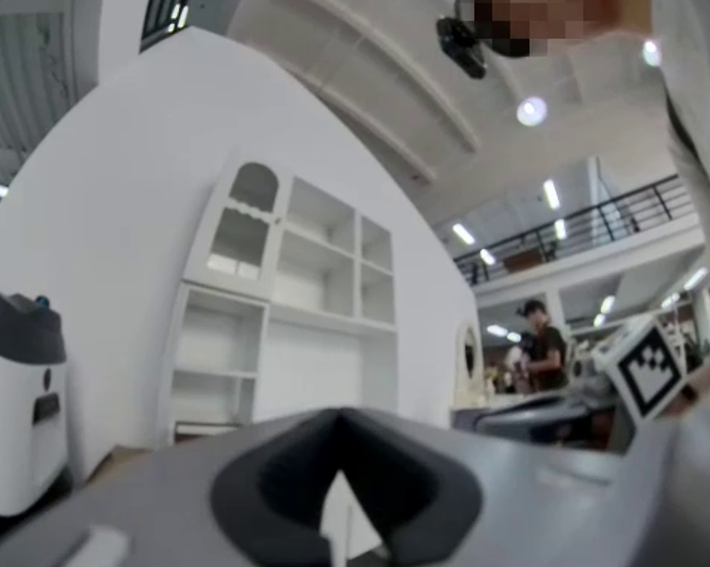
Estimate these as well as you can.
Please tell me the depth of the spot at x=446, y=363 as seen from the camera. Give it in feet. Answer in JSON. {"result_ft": 6.2}
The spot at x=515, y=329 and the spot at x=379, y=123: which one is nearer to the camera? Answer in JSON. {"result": "spot at x=379, y=123"}
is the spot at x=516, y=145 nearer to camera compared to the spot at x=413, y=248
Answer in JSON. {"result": false}
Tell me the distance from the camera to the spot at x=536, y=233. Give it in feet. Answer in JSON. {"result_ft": 13.4}
